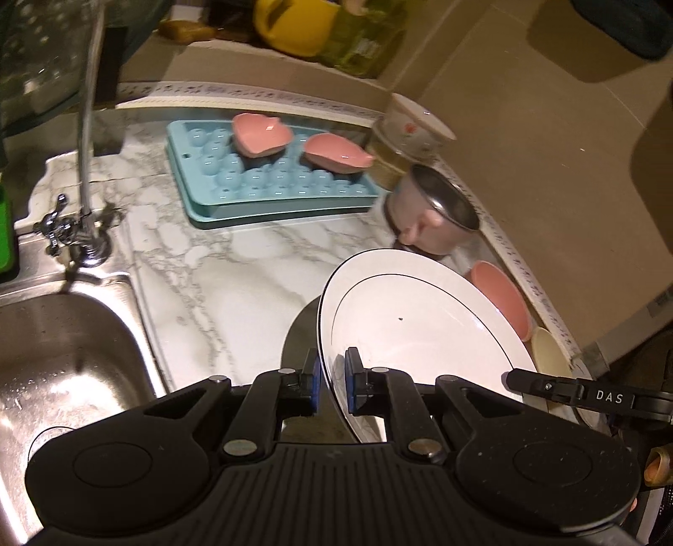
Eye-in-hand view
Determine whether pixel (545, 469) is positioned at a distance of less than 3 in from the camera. Yes
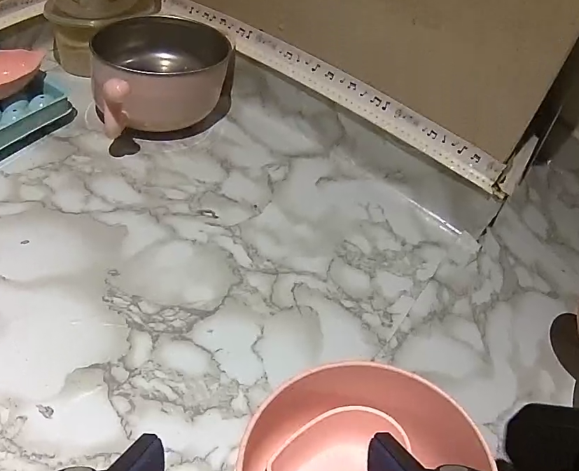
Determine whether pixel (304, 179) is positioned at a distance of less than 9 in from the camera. No
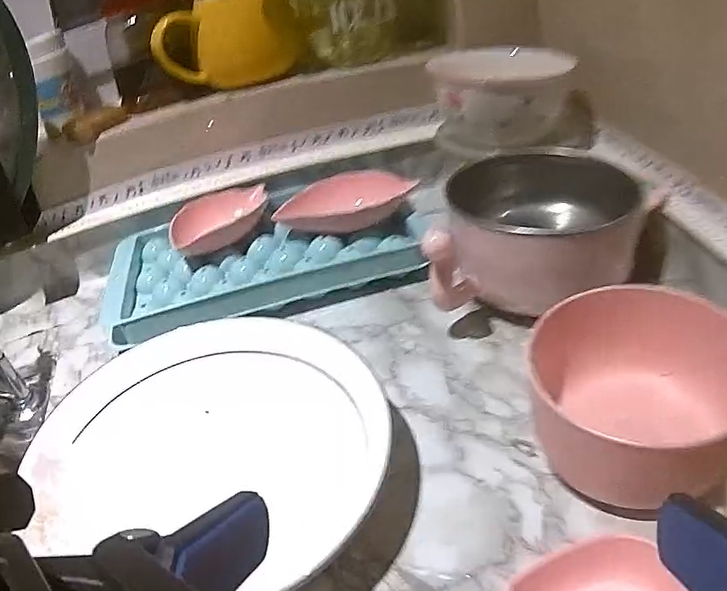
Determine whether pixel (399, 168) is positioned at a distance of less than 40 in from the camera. Yes
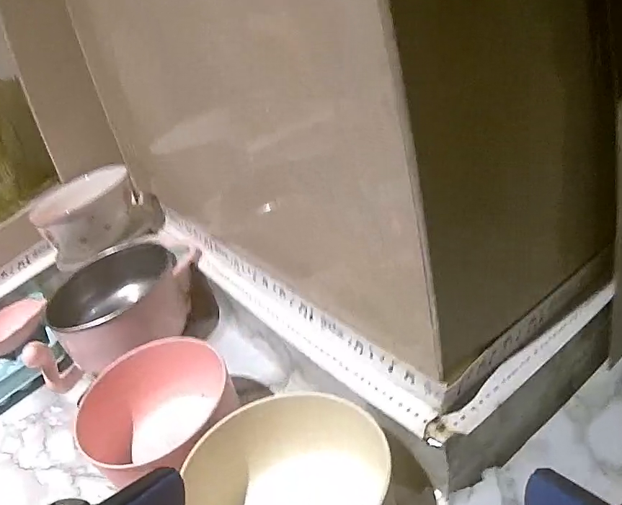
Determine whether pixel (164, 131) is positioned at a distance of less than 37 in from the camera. Yes
